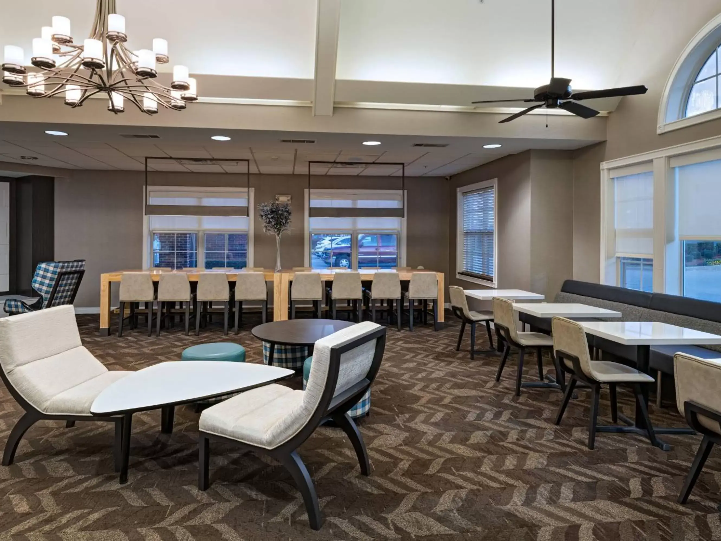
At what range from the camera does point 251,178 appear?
9084mm

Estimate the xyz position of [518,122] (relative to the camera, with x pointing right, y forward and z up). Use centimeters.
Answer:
(191, 557, 179)

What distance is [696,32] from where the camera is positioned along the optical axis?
14.4ft

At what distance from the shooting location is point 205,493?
97.4 inches

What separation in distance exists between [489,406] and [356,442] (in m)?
1.60

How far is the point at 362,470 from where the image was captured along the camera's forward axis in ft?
8.89

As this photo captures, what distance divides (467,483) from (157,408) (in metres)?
1.74

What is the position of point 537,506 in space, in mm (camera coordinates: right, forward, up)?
(912, 2383, -1218)

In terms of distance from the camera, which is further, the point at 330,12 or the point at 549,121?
the point at 549,121

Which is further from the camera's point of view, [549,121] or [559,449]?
[549,121]

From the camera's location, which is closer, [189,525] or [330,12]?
[189,525]

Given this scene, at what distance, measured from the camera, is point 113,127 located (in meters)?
5.16

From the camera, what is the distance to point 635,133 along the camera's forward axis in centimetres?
520

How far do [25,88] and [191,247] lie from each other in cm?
460

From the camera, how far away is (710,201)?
14.2 ft

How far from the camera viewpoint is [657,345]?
4086 mm

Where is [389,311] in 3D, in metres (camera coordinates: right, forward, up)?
(0.50, 7.77, -0.68)

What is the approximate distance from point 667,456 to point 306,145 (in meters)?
4.99

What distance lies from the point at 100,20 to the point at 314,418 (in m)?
3.21

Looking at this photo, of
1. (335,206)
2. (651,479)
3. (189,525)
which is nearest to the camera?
(189,525)

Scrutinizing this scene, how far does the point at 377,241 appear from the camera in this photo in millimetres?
9556

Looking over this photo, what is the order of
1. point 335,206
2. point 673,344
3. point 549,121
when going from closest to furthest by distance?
point 673,344 → point 549,121 → point 335,206

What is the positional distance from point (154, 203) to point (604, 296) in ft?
25.4
